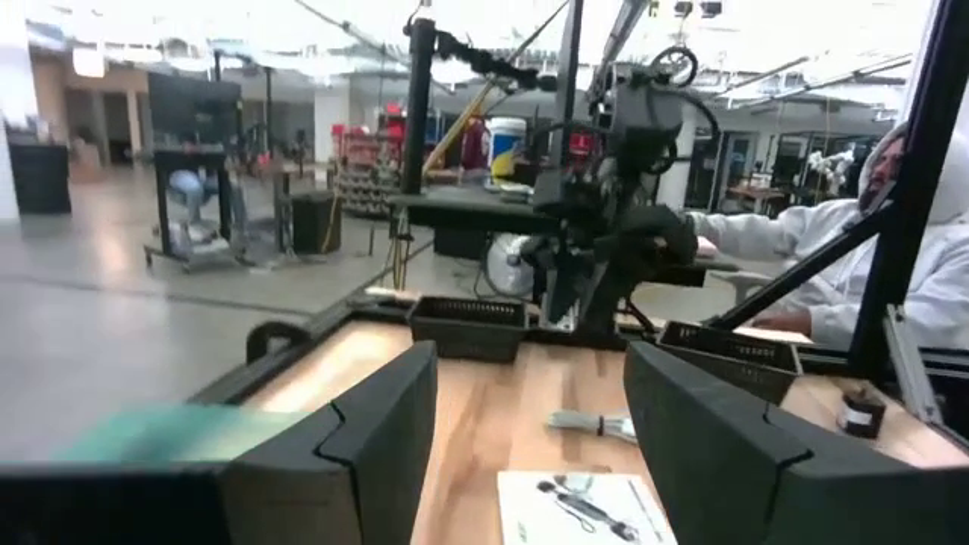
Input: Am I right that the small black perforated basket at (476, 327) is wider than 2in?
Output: yes
